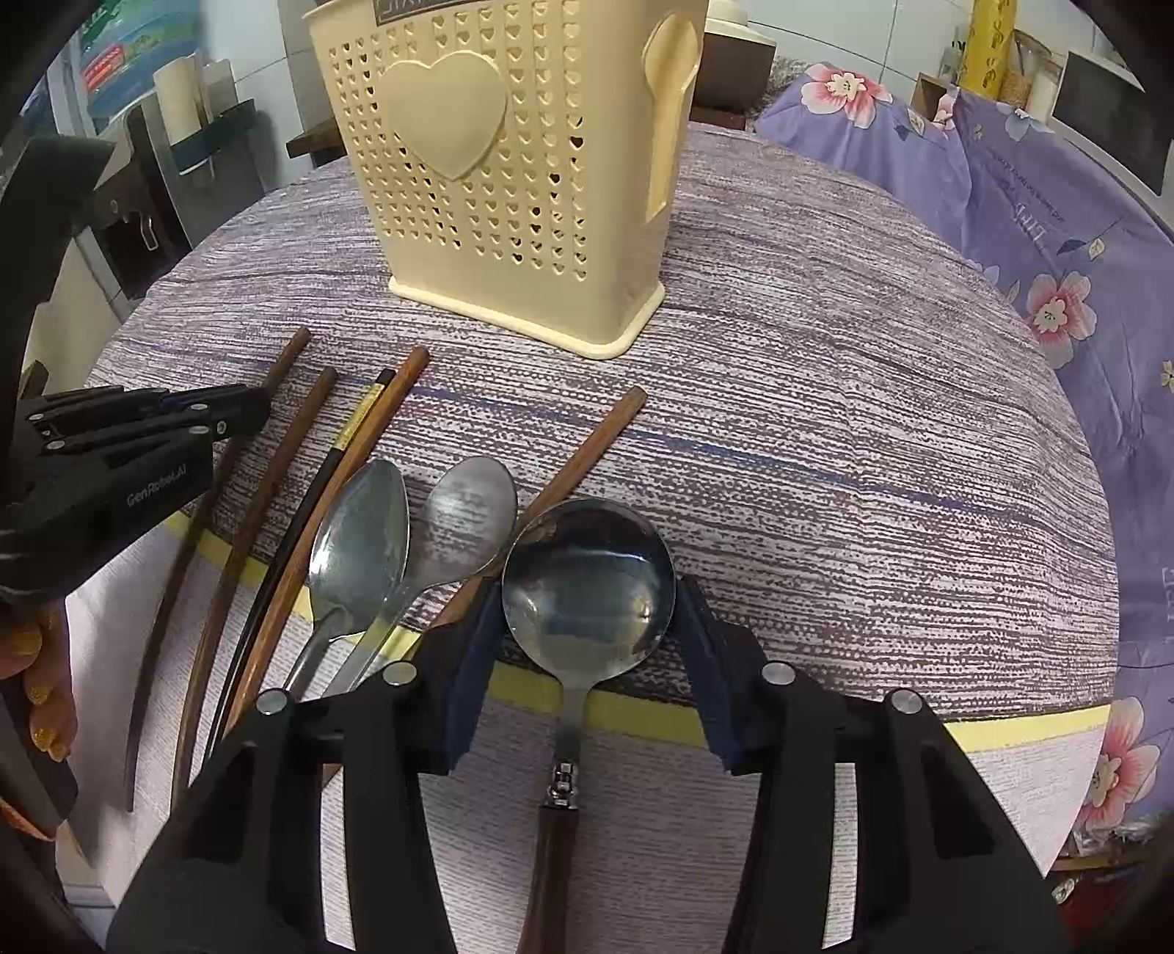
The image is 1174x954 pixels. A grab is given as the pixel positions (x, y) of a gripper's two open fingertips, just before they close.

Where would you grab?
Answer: [[313, 528], [438, 586]]

